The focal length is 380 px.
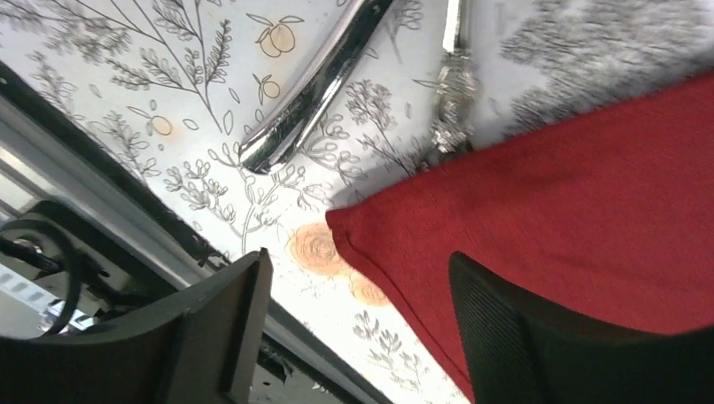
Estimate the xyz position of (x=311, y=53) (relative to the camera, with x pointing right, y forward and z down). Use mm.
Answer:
(-16, 137, -53)

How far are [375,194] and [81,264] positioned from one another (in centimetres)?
18.7

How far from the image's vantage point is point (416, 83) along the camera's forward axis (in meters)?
0.139

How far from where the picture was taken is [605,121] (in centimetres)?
13.6

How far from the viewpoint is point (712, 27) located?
0.116 meters

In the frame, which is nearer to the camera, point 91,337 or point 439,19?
point 91,337

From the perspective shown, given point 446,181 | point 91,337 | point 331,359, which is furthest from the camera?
point 331,359

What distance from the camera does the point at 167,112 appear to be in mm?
160

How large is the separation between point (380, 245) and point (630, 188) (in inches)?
4.35

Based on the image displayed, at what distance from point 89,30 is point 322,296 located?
6.53 inches

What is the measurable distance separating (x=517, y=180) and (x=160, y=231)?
203 mm

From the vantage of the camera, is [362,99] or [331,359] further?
[331,359]

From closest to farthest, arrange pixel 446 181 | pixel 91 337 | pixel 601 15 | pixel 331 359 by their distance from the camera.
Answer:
1. pixel 91 337
2. pixel 601 15
3. pixel 446 181
4. pixel 331 359

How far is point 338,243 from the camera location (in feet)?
0.618

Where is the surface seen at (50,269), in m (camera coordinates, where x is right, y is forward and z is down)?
(-0.189, 0.235, 0.042)

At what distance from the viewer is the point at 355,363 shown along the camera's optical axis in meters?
0.271

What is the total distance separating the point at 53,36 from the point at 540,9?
175 mm

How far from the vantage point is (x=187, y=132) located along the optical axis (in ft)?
0.541

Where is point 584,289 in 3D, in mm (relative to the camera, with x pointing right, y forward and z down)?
(118, 194, 45)

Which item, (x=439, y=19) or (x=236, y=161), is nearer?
(x=439, y=19)

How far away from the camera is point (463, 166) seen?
0.151 metres

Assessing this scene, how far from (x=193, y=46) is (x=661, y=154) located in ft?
0.594

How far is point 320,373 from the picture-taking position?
30.0 centimetres
